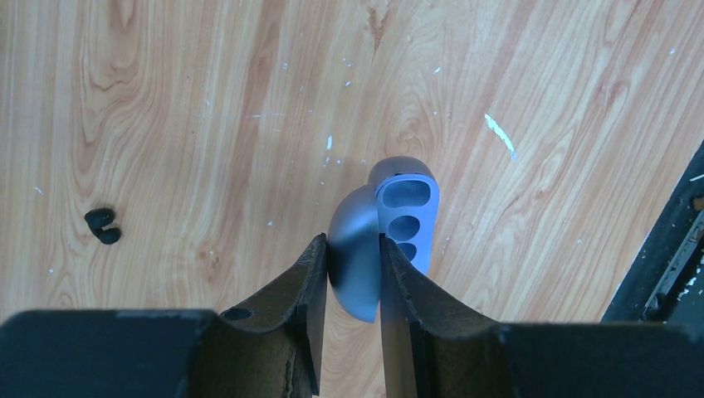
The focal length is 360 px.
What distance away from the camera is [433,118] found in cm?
22.1

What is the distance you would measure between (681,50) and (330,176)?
0.698 ft

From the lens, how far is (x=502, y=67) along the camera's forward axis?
0.688ft

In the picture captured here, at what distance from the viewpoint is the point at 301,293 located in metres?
0.09

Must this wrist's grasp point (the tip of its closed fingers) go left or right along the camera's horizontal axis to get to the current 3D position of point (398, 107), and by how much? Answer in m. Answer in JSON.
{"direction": "right", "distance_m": 0.026}

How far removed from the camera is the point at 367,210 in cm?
12.3

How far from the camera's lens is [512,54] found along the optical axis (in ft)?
0.68

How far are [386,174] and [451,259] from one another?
0.13m

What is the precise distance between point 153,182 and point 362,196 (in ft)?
0.62

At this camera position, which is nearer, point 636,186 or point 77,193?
point 636,186

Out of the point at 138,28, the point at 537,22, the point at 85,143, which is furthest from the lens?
the point at 85,143

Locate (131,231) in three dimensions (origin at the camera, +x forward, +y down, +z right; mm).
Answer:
(261, 21, -166)

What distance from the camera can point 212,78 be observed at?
22.8 cm

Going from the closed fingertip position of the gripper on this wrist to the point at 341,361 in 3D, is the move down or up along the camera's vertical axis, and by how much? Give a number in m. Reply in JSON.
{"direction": "down", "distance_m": 0.103}

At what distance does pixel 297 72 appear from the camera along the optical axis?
22.2cm

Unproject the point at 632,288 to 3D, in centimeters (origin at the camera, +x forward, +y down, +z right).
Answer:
(24.2, 5.9, 18.6)

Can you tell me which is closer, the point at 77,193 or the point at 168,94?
the point at 168,94

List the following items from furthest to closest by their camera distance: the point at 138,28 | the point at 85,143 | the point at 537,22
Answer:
the point at 85,143 → the point at 138,28 → the point at 537,22

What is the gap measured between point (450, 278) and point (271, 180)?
0.14 m

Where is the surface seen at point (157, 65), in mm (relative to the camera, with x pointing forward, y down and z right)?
(229, -88, -129)

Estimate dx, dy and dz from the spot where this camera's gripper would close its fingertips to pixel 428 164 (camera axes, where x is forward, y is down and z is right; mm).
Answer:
(79, -42, 46)

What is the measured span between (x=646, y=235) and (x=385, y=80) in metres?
0.19

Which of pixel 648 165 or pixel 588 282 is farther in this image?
pixel 588 282

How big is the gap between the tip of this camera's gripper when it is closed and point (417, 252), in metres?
0.03

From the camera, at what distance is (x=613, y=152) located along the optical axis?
0.21m

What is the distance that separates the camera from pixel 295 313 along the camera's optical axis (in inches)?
2.90

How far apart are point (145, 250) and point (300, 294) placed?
0.751ft
